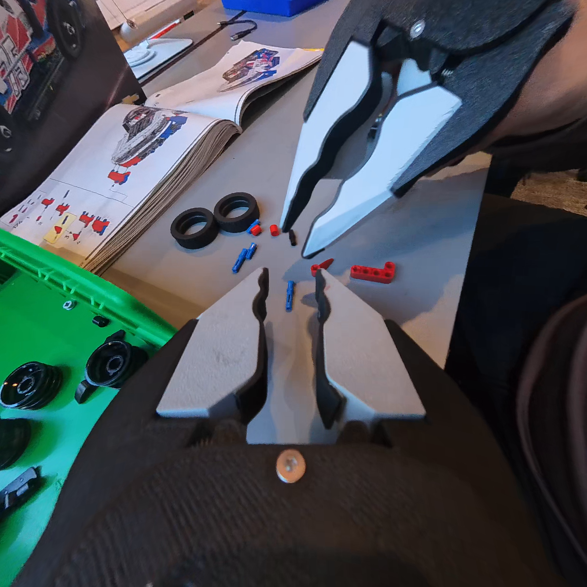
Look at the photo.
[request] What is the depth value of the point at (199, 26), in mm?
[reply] Estimated at 601 millimetres.
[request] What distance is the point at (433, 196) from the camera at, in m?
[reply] Around 0.224 metres.
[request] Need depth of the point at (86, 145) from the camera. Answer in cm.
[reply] 32.1 centimetres from the camera.
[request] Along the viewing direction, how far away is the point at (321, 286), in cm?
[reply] Looks like 11.9 centimetres.
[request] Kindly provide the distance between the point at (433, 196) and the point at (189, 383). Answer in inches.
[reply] Close to 9.7 inches.
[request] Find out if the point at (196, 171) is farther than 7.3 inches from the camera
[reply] Yes.
